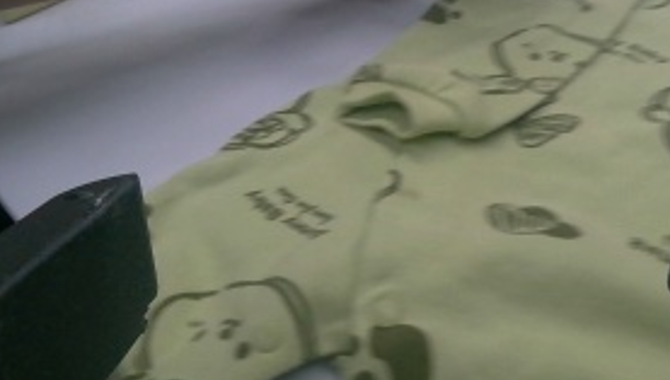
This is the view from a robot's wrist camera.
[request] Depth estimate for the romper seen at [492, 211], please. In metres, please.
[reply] approximately 0.196 m
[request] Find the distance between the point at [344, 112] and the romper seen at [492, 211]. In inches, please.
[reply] approximately 3.2 in
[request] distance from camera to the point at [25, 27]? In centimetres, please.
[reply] approximately 37.5 cm
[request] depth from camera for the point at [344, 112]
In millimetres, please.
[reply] approximately 238 mm
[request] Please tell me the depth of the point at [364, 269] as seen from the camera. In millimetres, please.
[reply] approximately 181 mm
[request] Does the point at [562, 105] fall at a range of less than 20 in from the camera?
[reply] yes
